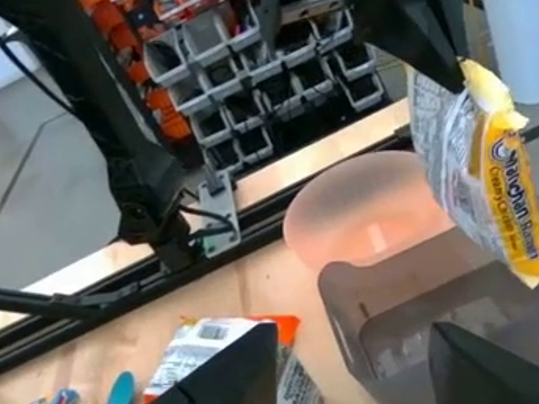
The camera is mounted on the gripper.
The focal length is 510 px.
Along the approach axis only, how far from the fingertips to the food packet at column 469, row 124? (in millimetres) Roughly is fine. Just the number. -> 194
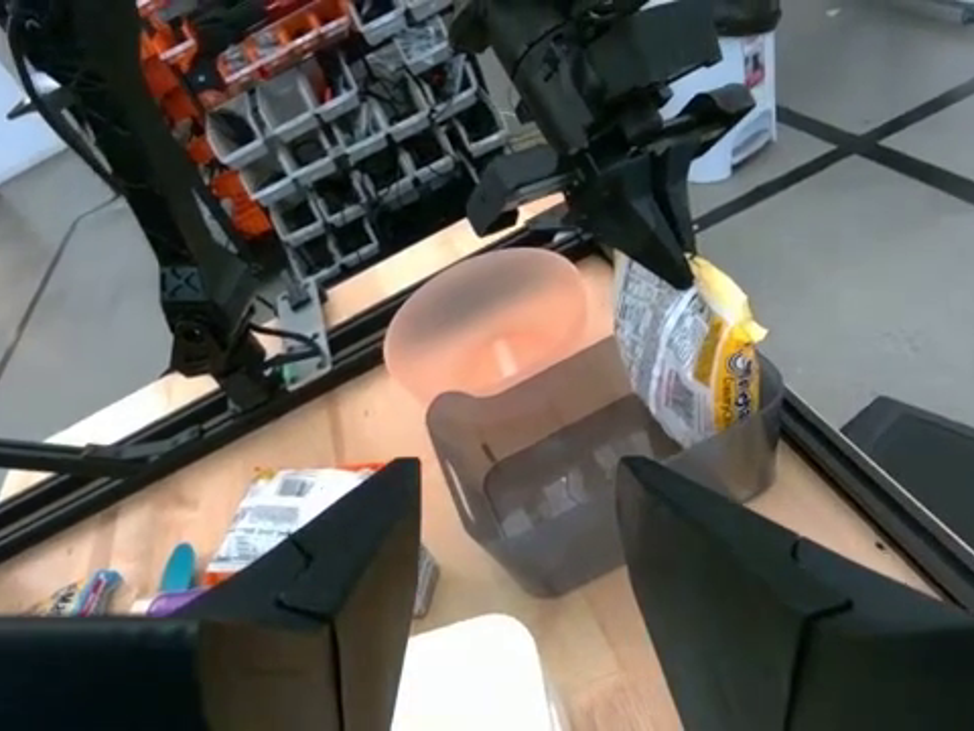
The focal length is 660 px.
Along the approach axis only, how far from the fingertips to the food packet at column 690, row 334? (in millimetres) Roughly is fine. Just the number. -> 245
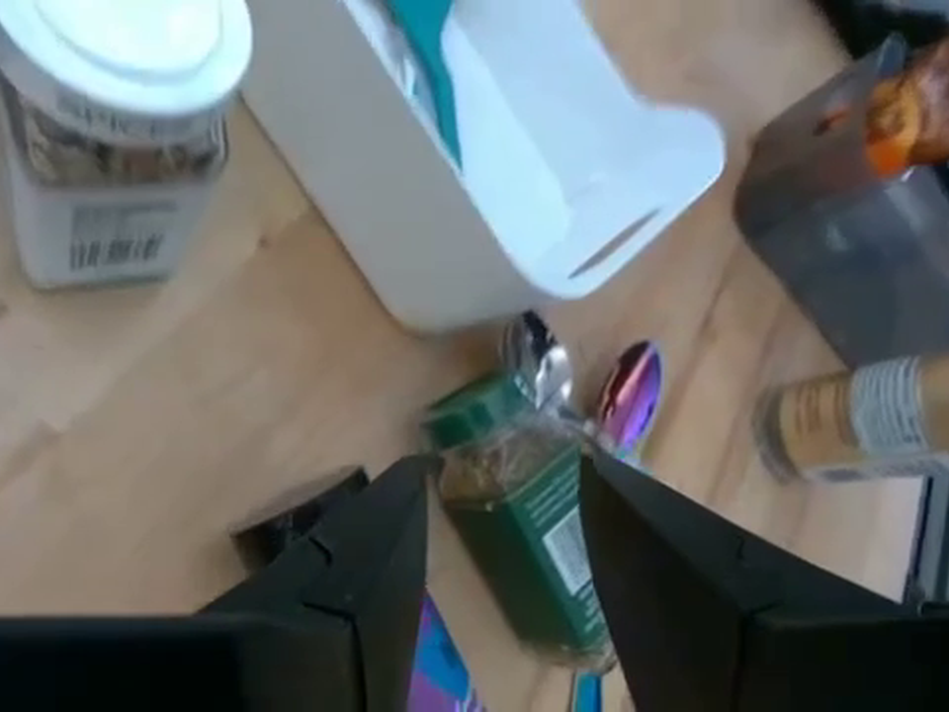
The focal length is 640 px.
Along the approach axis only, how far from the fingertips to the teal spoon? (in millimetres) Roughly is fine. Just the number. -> 212
